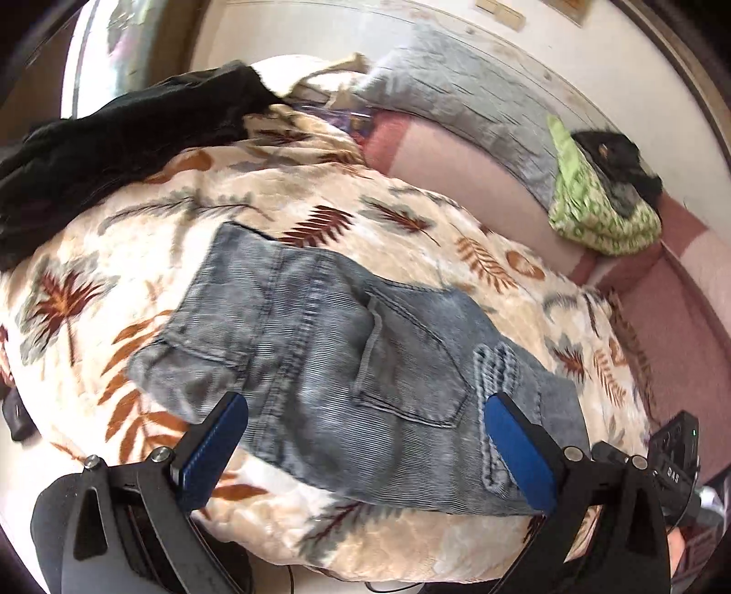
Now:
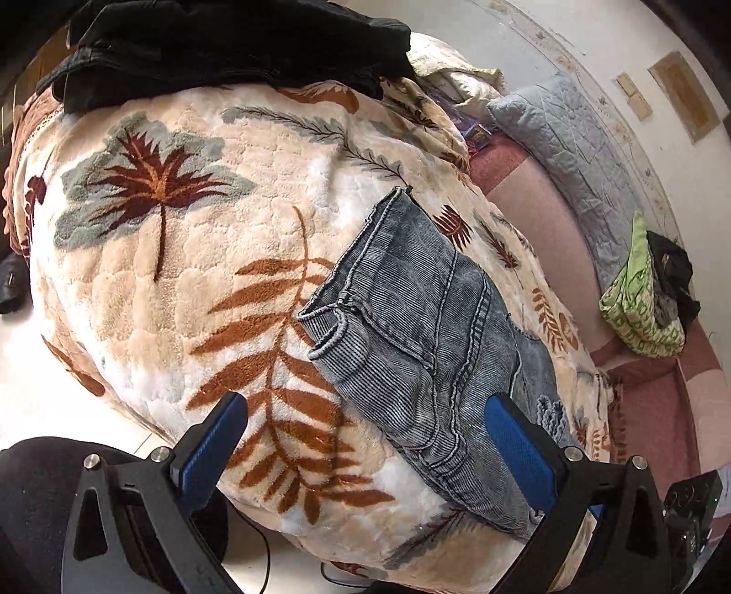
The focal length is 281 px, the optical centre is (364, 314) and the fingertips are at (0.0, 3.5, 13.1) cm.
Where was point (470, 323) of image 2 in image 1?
[301, 310]
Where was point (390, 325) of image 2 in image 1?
[198, 341]
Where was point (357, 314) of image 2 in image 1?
[166, 343]
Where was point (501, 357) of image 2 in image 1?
[338, 330]
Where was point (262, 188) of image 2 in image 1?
[124, 276]
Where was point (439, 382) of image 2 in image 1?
[253, 375]
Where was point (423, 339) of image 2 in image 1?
[236, 343]
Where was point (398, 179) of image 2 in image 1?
[247, 209]
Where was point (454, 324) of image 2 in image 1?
[281, 317]
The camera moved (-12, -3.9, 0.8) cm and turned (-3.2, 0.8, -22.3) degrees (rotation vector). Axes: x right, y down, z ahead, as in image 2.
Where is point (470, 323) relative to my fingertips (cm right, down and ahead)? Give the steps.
In image 1: (301, 310)
Lens distortion: small
Without the rotation = (301, 310) rotated by (3.2, -0.8, 22.3) degrees = (306, 270)
Shift in x = 306 − 470 = -164 px
Pixels from centre = 306 − 364 = -58 px
Depth = (focal length × move right − pixels from centre × move ahead) / shift = (281 × (-12) − (-58) × 0.8) / (-164) = (-3372 − (-46.4)) / (-164) = -3325.6 / (-164) = 20.3 cm
Right of the camera ≈ 8.0 cm
Down from the camera ≈ 0.7 cm
From the fingertips = (right, down, depth) − fingertips = (8.0, 0.7, 20.3) − (0.0, 3.5, 13.1) = (8.0, -2.8, 7.2) cm
Is that point where the fingertips would close? no
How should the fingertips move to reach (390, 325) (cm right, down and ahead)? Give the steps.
In image 1: (198, 341)
Lens distortion: too large to triangulate
Depth by eye ≈ 15.1 cm
Right of the camera = (x − centre x) × depth / focal length = (390 − 364) × 15.1 / 281 = 1.4 cm
Down from the camera = (y − centre y) × depth / focal length = (325 − 314) × 15.1 / 281 = 0.6 cm
From the fingertips = (right, down, depth) − fingertips = (1.4, 0.6, 15.1) − (0.0, 3.5, 13.1) = (1.4, -2.9, 2.0) cm
Is that point where the fingertips would close? no
